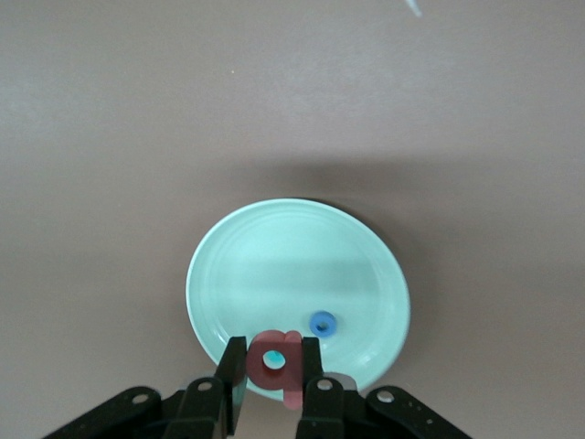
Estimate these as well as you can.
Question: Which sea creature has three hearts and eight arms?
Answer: an octopus

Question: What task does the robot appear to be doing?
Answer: moving a pink ring-shaped piece to or from a plate

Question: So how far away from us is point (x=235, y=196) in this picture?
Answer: about 31.7 cm

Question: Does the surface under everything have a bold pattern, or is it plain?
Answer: It is plain grey with no bold pattern, only soft shadows and a faint sheen.

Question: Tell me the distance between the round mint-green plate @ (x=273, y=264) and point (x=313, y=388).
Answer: about 21.2 cm

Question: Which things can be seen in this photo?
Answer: A mint-green plate, a small blue ring, a pinkish-red piece with a hole and a black gripper are on or above a grey surface.

